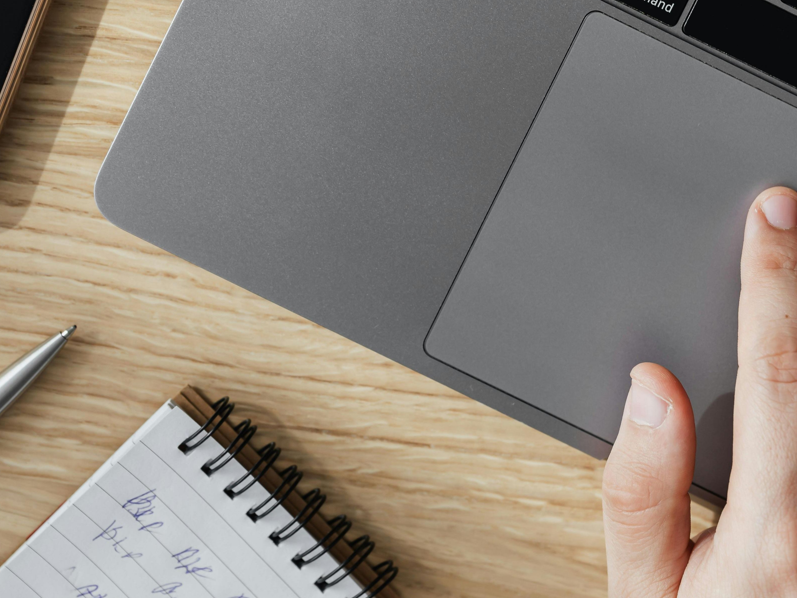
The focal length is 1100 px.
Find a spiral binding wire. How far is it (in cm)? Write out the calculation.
Location: (296, 519)
Edge pixels: (201, 400), (378, 593)
Size in pixels = √((378 - 201)² + (593 - 400)²) = 262 px
Actual size ≈ 7.3 cm
Distance from the camera = focal length · actual size / size in pixels = 1100 · 7.3 / 262 = 30.6 cm
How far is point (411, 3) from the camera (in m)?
0.280
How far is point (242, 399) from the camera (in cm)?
31.5
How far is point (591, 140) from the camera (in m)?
0.280
